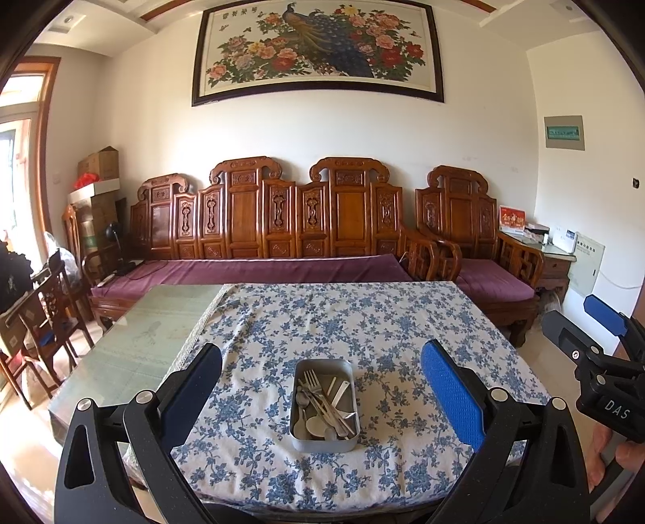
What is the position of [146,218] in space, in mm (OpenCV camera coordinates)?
(-1391, -446, 1577)

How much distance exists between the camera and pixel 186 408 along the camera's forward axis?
74mm

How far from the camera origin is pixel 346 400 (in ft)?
1.582

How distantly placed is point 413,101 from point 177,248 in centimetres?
200.8

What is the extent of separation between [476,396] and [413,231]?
1431 millimetres

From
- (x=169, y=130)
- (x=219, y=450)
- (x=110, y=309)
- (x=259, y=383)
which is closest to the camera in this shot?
(x=219, y=450)

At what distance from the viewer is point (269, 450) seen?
14.37 inches

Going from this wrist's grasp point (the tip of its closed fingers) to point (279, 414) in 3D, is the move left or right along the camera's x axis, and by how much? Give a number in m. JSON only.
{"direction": "left", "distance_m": 0.087}

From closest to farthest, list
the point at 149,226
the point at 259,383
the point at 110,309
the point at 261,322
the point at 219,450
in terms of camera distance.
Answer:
the point at 219,450 → the point at 259,383 → the point at 261,322 → the point at 110,309 → the point at 149,226

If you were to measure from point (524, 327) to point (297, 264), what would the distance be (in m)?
1.514

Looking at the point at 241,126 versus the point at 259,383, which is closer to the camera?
the point at 259,383

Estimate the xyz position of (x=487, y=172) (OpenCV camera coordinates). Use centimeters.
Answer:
(126.8, -78.4, 148.0)

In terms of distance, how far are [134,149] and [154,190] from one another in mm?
465

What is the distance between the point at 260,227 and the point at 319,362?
48.77 inches

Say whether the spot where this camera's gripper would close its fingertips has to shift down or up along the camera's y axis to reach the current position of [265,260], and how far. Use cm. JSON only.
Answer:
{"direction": "up", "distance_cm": 11.9}

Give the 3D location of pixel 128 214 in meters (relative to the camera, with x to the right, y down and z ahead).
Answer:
(-1.651, -0.513, 1.593)

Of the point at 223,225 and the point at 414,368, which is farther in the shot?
the point at 223,225

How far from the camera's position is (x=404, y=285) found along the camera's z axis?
97.5 cm

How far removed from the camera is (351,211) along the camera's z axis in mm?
1565

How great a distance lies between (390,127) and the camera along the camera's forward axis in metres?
1.422

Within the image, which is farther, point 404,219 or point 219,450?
point 404,219

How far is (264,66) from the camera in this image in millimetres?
1229

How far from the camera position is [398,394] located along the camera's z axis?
1.604ft

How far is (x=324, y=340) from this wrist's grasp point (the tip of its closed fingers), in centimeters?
56.7

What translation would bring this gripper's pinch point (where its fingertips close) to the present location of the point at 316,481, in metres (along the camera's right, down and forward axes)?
(-0.010, 0.313, 0.178)

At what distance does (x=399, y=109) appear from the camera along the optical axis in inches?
53.82

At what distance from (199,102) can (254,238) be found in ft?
3.737
